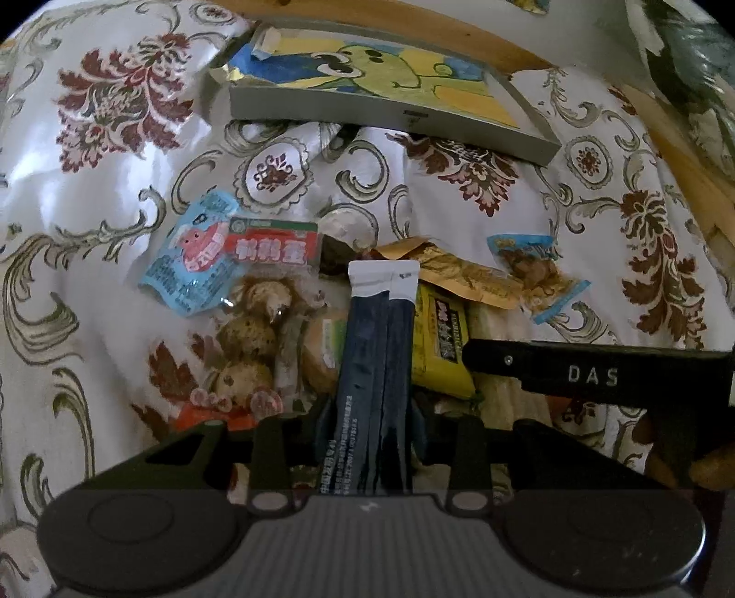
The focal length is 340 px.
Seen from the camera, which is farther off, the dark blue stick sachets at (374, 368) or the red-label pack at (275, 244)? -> The red-label pack
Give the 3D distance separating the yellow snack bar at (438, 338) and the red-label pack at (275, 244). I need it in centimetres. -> ~12 cm
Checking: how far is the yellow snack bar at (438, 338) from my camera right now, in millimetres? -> ~199 mm
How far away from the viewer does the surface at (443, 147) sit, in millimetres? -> ~293 mm
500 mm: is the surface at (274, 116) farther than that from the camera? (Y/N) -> N
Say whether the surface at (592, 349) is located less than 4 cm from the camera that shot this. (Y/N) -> N
